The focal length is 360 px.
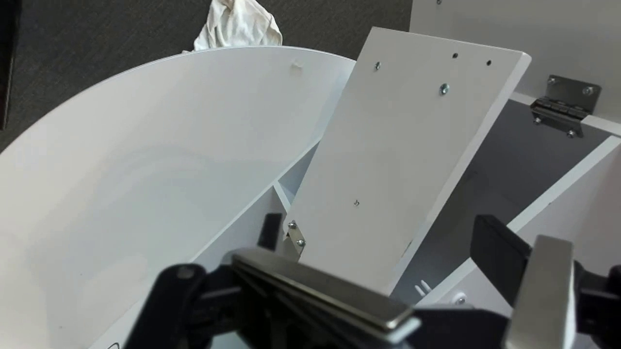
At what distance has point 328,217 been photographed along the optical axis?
33.8 centimetres

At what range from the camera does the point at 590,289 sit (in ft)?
0.363

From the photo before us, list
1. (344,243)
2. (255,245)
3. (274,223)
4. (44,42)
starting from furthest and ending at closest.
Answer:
(44,42)
(255,245)
(344,243)
(274,223)

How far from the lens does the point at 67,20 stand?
3.457 ft

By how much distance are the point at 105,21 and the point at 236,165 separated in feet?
2.842

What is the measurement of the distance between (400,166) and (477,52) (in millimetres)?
90

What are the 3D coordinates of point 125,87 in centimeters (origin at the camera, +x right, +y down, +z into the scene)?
(-24.9, -11.8, 47.4)

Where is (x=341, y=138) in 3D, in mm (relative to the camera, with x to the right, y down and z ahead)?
(29, -37, 349)

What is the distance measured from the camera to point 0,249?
0.514 meters

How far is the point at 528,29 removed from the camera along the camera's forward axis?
0.315m

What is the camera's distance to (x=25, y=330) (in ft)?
1.918

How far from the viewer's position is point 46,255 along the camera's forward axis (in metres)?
0.539

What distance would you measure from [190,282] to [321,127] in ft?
1.575

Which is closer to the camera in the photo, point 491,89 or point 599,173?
point 491,89

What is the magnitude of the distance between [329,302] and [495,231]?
0.291 ft

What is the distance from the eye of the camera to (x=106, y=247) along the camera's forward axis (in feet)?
1.839

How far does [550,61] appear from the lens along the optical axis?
300 millimetres

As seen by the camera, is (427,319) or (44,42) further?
(44,42)

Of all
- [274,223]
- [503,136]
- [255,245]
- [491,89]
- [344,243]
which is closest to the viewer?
[274,223]

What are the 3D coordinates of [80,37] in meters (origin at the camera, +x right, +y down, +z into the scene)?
(-0.705, -0.425, 1.084)

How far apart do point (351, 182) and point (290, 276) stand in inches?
8.87

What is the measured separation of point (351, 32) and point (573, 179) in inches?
49.28

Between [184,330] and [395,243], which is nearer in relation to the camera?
[184,330]
